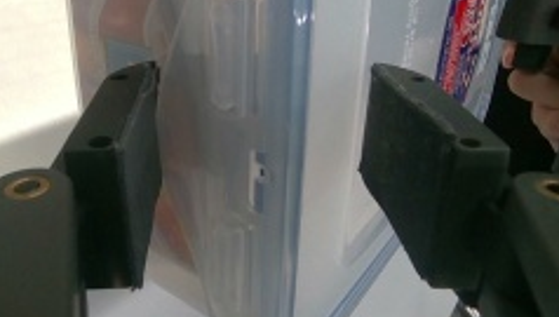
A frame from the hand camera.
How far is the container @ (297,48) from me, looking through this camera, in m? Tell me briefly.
The container @ (297,48) sits 0.096 m from the camera.
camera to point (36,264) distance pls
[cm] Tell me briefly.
Point (36,264) has a depth from the camera of 5.9 cm.
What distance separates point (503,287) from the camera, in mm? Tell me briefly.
The depth of point (503,287) is 79 mm.
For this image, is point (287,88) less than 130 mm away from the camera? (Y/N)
Y
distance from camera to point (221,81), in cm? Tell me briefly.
Point (221,81) sits 10.5 cm from the camera.
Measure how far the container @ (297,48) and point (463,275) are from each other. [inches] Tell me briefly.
The actual distance between the container @ (297,48) and point (463,275) is close to 1.9 in.
